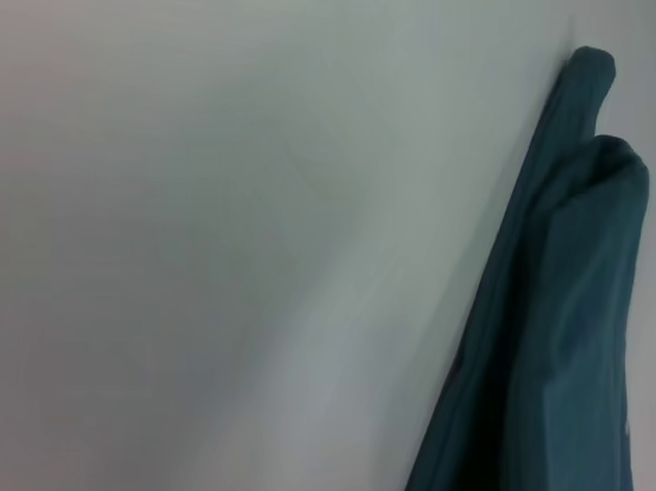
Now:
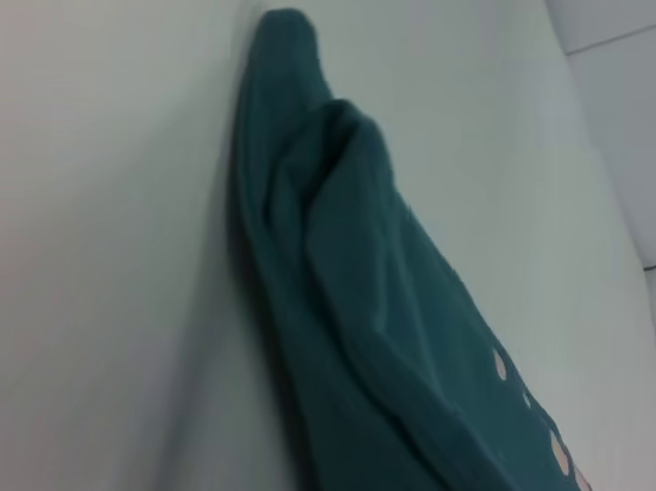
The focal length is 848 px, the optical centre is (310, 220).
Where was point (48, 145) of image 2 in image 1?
[478, 83]
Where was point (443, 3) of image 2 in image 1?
[649, 99]
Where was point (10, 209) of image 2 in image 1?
[455, 118]
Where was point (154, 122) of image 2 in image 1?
[516, 97]
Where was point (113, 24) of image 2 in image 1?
[521, 11]
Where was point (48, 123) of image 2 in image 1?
[482, 66]
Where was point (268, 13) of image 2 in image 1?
[585, 48]
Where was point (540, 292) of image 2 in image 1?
[631, 386]
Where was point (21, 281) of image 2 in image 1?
[447, 173]
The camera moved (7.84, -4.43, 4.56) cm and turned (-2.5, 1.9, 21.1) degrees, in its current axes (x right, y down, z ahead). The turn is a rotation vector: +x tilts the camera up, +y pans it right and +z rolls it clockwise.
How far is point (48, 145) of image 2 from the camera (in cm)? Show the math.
Match in image 1: (478, 83)
Lens distortion: small
With the camera's turn undone = (478, 83) rotated by (2.5, -1.9, -21.1) degrees = (384, 0)
Shift in x = 384 - 48 = 336 px
Pixels from centre = 384 - 310 = 74 px
Depth = (focal length * move right - pixels from centre * move ahead) / shift = (848 * 7.84 - 74 * 4.56) / 336 = (6648.32 - 337.44) / 336 = 6310.88 / 336 = 18.8 cm
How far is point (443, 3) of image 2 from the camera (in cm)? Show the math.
Match in image 1: (649, 99)
Lens distortion: small
With the camera's turn undone = (649, 99) rotated by (2.5, -1.9, -21.1) degrees = (548, -46)
Shift in x = 548 - 443 = 105 px
Pixels from centre = 548 - 310 = 238 px
Depth = (focal length * move right - pixels from centre * move ahead) / shift = (848 * 7.84 - 238 * 4.56) / 105 = (6648.32 - 1085.28) / 105 = 5563.04 / 105 = 53.0 cm
